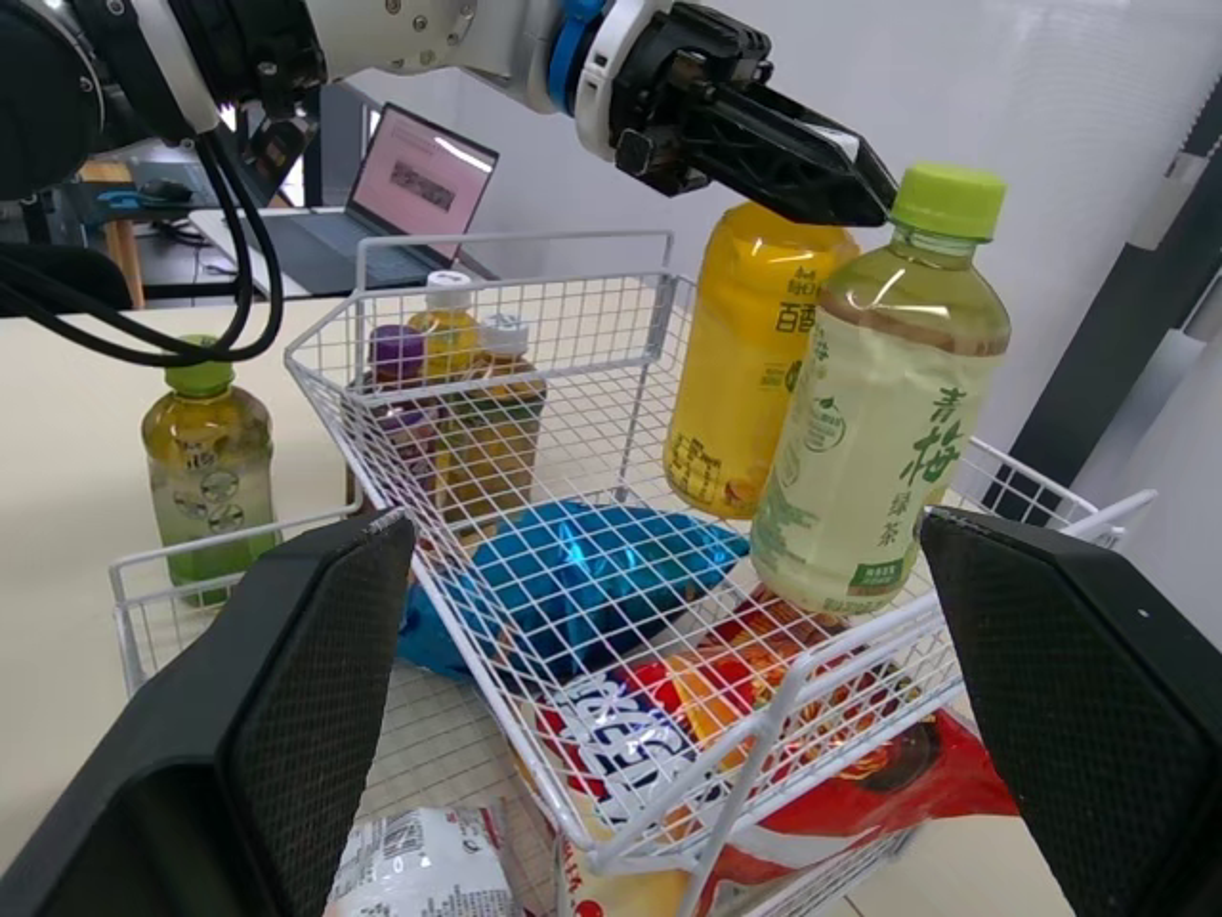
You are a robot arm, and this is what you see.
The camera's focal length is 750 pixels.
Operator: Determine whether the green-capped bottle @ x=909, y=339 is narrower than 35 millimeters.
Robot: No.
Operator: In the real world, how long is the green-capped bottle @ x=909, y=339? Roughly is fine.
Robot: Roughly 161 millimeters.
